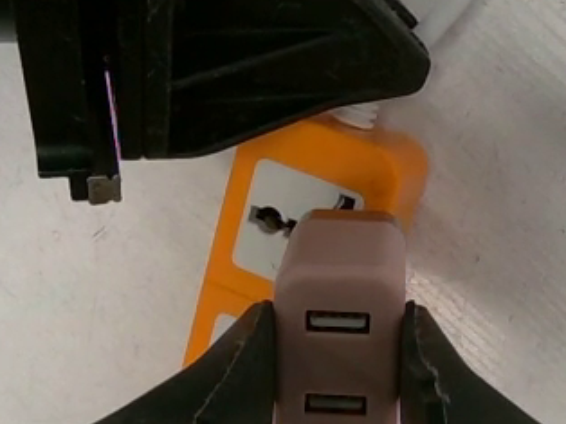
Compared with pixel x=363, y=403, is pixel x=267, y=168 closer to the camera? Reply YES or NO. NO
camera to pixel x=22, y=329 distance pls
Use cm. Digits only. 29.2
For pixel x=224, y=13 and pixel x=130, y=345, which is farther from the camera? pixel x=130, y=345
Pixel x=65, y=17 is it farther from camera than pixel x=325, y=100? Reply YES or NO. NO
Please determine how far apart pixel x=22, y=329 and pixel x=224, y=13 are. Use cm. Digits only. 18.6
